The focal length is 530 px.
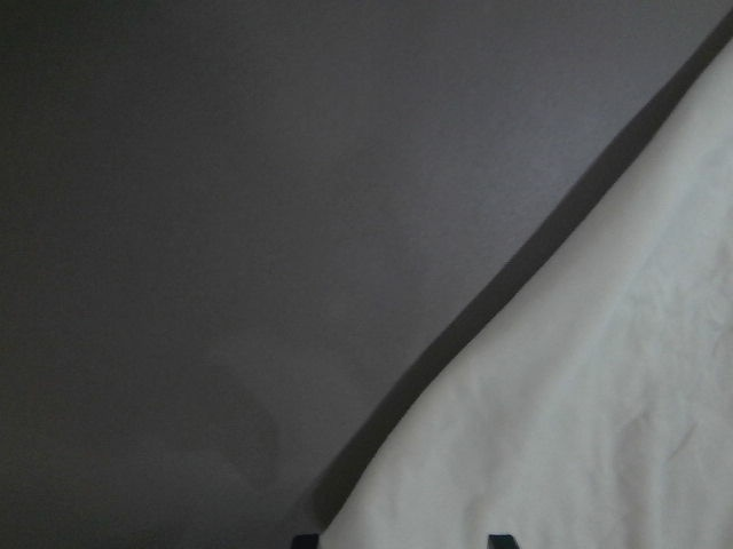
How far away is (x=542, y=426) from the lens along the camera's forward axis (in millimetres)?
205

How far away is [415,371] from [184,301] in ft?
0.28

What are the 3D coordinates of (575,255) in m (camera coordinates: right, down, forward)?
(0.083, -0.009, 0.211)

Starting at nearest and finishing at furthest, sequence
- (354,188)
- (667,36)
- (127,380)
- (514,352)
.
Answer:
(127,380) < (354,188) < (514,352) < (667,36)

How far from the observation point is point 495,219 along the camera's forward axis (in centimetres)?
20.1

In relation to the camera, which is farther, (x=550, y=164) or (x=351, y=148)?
(x=550, y=164)

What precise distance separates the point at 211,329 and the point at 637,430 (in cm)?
17.7

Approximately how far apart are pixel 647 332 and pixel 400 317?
11.1cm

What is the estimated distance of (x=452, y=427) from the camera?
19.5 centimetres

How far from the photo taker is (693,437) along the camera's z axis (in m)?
0.24

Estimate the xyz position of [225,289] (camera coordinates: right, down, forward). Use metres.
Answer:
(-0.044, 0.004, 0.166)

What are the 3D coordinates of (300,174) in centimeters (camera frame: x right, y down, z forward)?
(-2.1, -3.3, 17.2)

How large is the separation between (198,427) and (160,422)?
11 mm

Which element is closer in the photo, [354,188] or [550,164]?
[354,188]

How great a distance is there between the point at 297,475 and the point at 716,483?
195mm

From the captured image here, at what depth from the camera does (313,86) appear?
0.17 metres

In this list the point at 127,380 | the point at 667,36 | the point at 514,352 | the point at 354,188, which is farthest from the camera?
the point at 667,36

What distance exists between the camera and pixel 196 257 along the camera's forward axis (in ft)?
0.53

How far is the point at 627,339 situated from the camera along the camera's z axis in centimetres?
21.9

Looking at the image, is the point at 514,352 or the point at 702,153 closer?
the point at 514,352

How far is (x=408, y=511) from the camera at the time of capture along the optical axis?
0.19 metres

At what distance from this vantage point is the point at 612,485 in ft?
0.71
